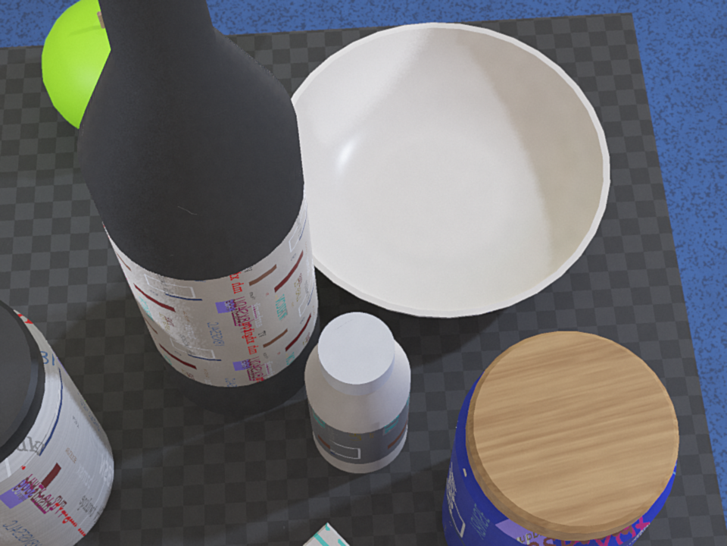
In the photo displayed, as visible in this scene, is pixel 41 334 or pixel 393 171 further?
pixel 393 171

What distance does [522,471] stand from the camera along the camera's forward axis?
1.424ft

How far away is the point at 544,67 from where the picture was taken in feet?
2.032

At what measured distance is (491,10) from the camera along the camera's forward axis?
1.734 m

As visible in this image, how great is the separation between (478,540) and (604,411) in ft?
0.256

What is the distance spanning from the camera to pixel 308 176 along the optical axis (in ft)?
2.021

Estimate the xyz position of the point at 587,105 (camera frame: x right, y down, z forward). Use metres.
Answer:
(0.108, -0.081, 0.607)

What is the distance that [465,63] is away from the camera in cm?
63.8

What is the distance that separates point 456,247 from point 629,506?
0.694 feet

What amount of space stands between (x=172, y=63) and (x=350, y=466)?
0.251m

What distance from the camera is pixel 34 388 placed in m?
0.449

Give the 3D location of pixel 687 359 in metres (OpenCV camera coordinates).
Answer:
(0.153, 0.041, 0.592)

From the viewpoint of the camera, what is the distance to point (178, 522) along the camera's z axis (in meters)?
0.561

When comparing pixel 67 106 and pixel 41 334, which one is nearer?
pixel 41 334

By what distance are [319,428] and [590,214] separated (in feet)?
0.544

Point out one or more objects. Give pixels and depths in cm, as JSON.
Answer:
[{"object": "bowl", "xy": [447, 169], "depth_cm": 63.2}, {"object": "jar", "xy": [560, 447], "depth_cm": 43.8}]

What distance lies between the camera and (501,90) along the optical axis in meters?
0.637

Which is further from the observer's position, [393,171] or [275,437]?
[393,171]
